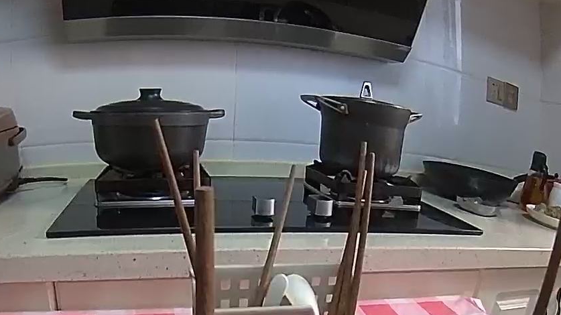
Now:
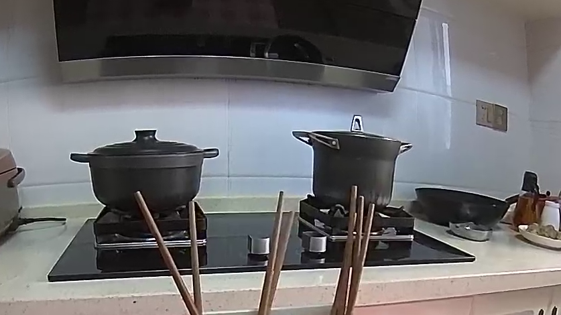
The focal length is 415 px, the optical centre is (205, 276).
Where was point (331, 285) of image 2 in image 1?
[337, 248]
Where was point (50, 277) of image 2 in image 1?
[49, 233]
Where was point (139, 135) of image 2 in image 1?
[143, 93]
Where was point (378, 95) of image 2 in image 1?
[388, 65]
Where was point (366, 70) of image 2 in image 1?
[377, 39]
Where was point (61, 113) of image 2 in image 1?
[65, 73]
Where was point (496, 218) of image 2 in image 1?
[504, 196]
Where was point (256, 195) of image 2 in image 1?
[261, 160]
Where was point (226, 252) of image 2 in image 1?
[230, 213]
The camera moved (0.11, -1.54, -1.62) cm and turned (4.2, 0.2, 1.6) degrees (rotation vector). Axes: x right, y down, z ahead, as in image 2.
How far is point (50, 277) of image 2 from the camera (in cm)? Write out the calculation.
Match in image 1: (49, 233)
Lens distortion: too large to triangulate
Estimated depth ≈ 61.4 cm
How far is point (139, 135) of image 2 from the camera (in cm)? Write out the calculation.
Match in image 1: (143, 93)
Lens distortion: too large to triangulate
Estimated depth ≈ 79.4 cm
